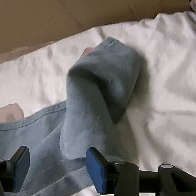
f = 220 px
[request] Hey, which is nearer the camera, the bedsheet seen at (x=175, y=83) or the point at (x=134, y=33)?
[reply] Comparing the bedsheet seen at (x=175, y=83) and the point at (x=134, y=33), the smaller distance from the camera belongs to the bedsheet seen at (x=175, y=83).
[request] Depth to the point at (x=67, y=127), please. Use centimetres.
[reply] Relative to the camera, the point at (x=67, y=127) sits at a depth of 22.9 centimetres.
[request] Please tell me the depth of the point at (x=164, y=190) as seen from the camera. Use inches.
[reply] The point at (x=164, y=190) appears at a camera distance of 2.8 inches.
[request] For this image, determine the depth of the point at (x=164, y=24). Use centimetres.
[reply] The point at (x=164, y=24) appears at a camera distance of 31.9 centimetres.
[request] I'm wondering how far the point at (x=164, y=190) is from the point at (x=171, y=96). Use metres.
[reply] The segment joining the point at (x=171, y=96) and the point at (x=164, y=190) has a length of 0.206 metres.
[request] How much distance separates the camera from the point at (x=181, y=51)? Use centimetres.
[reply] The depth of the point at (x=181, y=51) is 28.6 centimetres.
